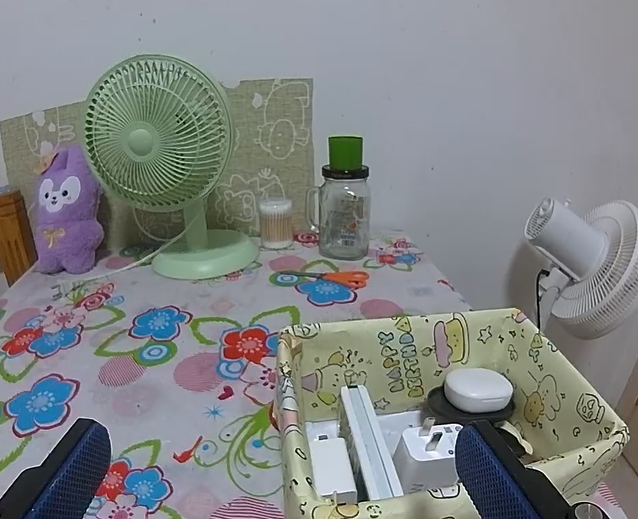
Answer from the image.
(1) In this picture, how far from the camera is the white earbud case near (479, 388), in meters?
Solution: 0.282 m
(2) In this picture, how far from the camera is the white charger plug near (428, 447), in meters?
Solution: 0.227 m
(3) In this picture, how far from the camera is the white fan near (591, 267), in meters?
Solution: 0.665 m
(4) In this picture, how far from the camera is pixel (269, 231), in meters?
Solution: 0.693 m
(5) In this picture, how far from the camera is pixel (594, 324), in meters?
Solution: 0.635 m
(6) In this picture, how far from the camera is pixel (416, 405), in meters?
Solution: 0.317 m
